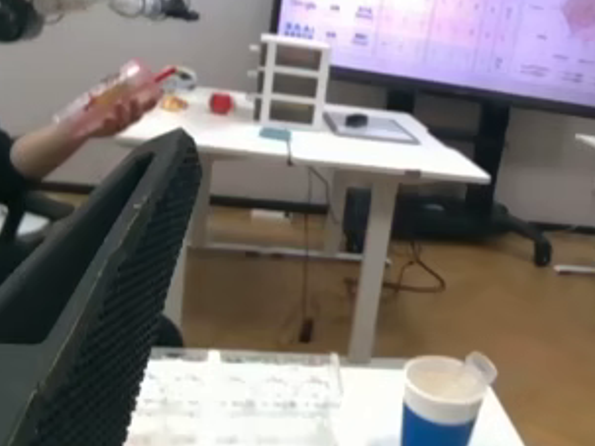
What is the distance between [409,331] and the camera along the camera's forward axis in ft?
7.78

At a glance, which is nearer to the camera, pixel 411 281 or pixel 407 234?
pixel 411 281

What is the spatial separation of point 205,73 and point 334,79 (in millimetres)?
688

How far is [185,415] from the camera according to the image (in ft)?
1.96

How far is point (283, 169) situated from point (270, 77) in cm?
154.7

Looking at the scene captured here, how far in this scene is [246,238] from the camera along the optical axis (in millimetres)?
3124

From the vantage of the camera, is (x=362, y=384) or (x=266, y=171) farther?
(x=266, y=171)

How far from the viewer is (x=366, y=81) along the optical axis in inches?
119.90

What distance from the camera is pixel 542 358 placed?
2251mm

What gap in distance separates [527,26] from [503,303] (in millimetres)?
1362

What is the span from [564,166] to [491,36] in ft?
3.43

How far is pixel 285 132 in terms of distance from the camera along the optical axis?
2.06 metres

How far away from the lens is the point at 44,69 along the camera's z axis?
330.8cm

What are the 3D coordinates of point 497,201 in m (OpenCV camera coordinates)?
(1.171, -0.123, 3.607)

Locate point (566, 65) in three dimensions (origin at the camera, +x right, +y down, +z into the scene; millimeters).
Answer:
(1356, -792, 3021)

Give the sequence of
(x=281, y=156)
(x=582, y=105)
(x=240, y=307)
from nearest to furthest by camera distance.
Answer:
(x=281, y=156)
(x=240, y=307)
(x=582, y=105)

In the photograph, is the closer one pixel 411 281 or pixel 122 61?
pixel 411 281

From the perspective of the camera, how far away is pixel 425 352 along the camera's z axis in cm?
223.8

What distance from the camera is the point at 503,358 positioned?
2.23 metres

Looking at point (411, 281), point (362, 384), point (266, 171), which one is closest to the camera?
point (362, 384)

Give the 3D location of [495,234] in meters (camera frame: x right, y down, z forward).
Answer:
(1.127, 0.070, 3.515)

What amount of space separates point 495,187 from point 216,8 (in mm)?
1815

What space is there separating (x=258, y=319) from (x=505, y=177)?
190.1cm
